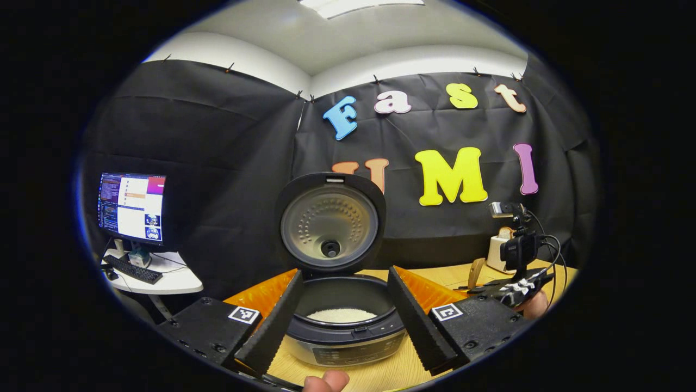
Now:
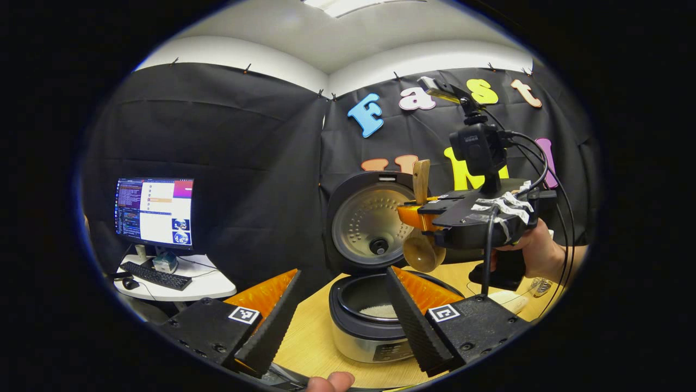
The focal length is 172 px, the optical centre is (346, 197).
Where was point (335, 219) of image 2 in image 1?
[283, 219]
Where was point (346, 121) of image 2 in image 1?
[321, 123]
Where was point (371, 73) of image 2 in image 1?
[353, 76]
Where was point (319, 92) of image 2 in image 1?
[298, 94]
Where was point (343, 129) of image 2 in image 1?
[318, 131]
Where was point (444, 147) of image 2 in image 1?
[416, 151]
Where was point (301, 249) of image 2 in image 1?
[270, 250]
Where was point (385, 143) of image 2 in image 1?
[357, 146]
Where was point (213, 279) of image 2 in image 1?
[182, 275]
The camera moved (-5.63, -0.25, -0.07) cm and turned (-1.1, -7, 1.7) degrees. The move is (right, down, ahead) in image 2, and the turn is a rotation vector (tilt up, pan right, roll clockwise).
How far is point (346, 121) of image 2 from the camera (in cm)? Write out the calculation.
Same point in image 1: (321, 123)
Lens distortion: too large to triangulate
Estimated depth ≈ 103.9 cm
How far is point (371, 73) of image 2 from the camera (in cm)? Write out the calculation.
Same point in image 1: (353, 76)
Lens distortion: too large to triangulate
Estimated depth ≈ 122.6 cm
